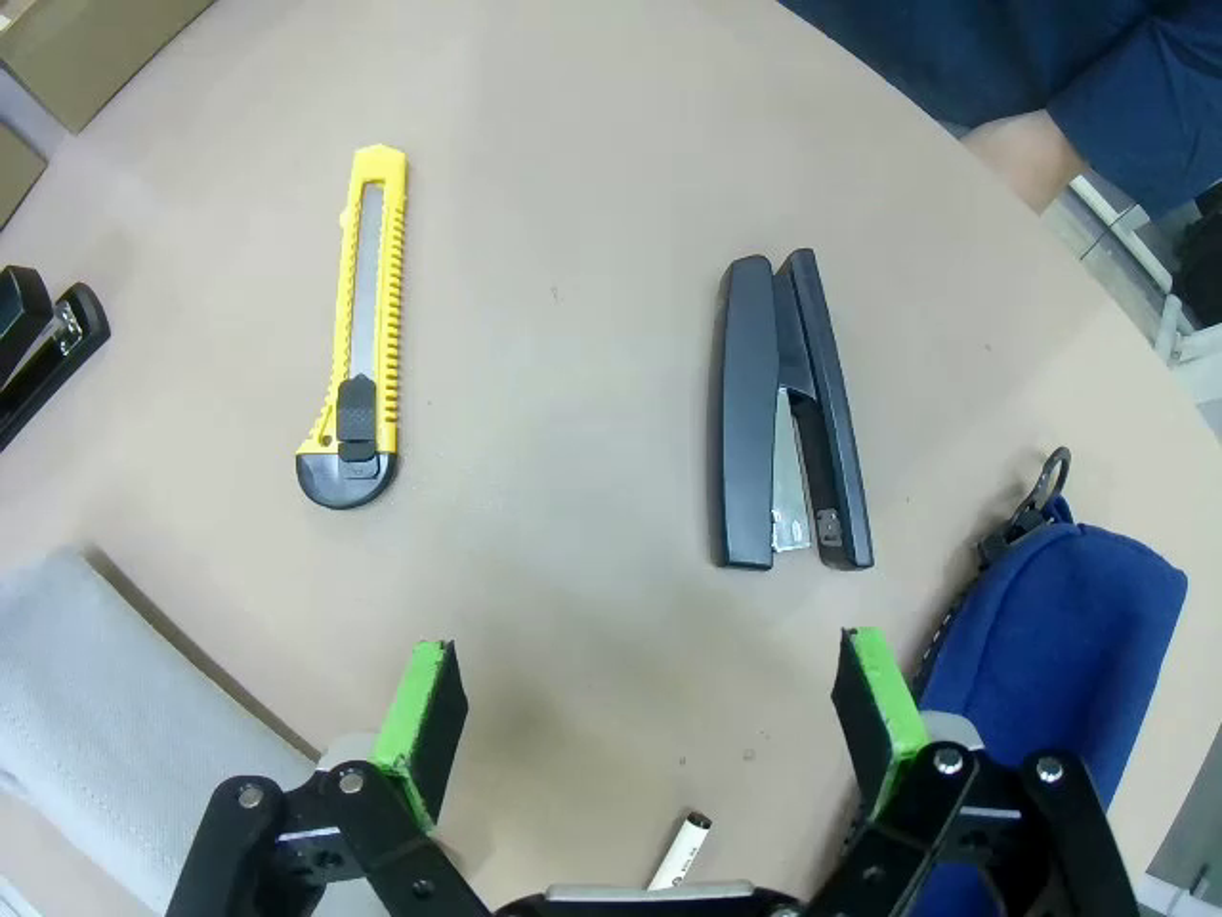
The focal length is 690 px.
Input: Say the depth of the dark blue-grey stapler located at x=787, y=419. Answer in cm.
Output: about 23.9 centimeters
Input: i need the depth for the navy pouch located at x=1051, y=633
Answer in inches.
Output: about 8.9 inches
